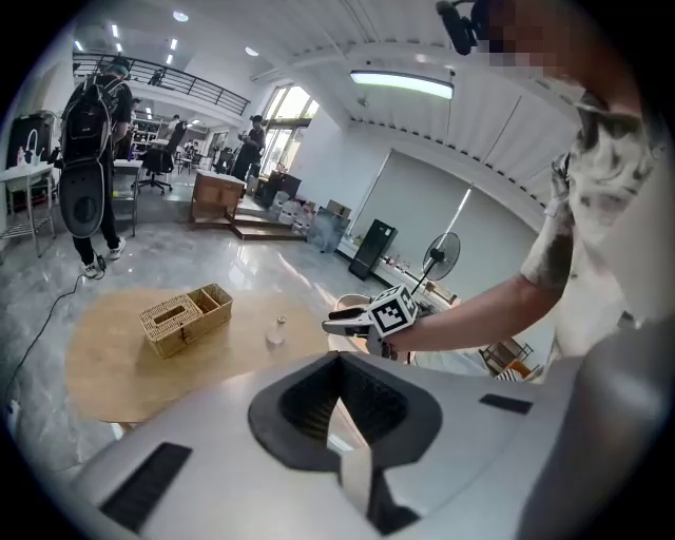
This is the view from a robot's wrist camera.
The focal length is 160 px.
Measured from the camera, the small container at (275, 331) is fifty-six centimetres away.
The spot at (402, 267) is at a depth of three hundred six centimetres.
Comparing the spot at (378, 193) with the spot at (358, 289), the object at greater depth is the spot at (378, 193).
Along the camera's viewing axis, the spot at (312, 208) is three hundred fifty centimetres out.
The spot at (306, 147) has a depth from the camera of three hundred fifty-three centimetres.
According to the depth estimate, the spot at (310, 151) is three hundred fifty centimetres from the camera.
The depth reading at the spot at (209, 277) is one hundred twenty-six centimetres.
